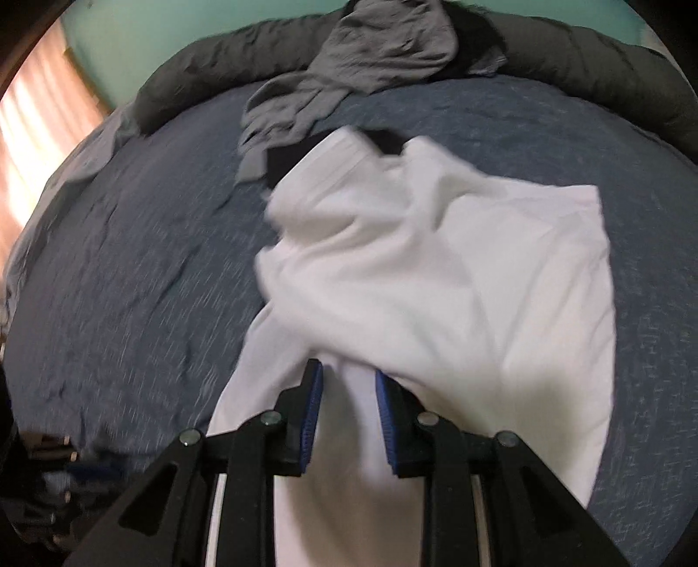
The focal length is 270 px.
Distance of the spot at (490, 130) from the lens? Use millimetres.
268 mm
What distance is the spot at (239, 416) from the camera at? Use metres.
0.131 m
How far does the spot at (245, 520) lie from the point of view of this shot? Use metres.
0.040 m
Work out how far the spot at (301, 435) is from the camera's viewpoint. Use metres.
0.077 m
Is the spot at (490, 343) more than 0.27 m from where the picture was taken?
no
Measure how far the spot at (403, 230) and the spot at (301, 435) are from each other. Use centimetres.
11.9 cm
